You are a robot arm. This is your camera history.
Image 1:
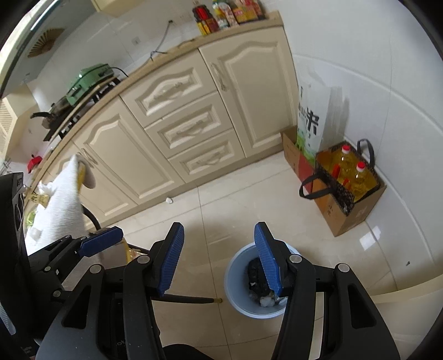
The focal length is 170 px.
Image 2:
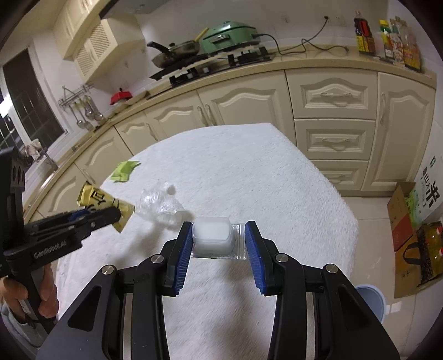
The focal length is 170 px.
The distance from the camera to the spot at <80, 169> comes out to thirty-four inches.
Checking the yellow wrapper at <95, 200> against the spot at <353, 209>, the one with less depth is the yellow wrapper at <95, 200>.
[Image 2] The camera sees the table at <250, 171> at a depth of nine inches.
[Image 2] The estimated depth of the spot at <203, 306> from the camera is five inches.
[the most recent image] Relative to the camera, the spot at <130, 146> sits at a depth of forty-six inches.
